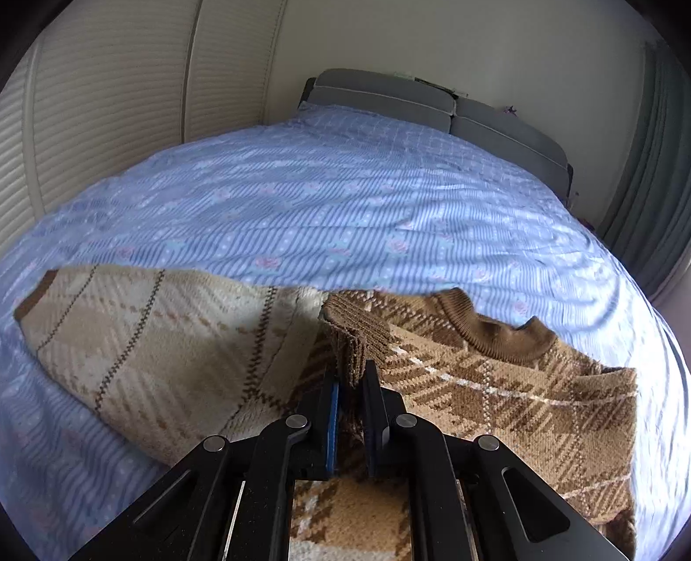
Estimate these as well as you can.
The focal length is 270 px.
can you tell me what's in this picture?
a black two-fingered gripper is at a brown and beige plaid sweater spread out on a bed with blue striped, flowered bedding.
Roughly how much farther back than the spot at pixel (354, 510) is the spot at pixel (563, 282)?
8.6 in.
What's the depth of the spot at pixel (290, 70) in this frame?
62.3 in.
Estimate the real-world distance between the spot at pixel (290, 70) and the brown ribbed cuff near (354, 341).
88.7 in.
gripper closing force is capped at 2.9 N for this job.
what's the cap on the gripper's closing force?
2.9 N
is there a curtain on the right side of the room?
yes, a dark grey-green curtain hangs on the right.
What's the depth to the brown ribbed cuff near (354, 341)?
4.2 in.
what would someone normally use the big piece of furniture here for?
it's a bed, so it's normally used for sleeping or resting.
